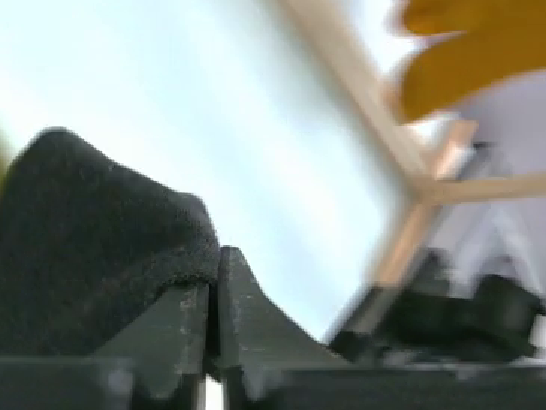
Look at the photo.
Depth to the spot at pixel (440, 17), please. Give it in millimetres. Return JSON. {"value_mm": 538}
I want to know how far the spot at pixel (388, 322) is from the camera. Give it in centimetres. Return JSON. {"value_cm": 67.0}
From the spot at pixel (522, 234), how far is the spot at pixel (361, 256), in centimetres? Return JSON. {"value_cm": 36.0}
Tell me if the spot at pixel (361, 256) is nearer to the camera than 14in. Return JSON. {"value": false}
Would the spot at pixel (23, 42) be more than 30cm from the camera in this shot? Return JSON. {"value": true}
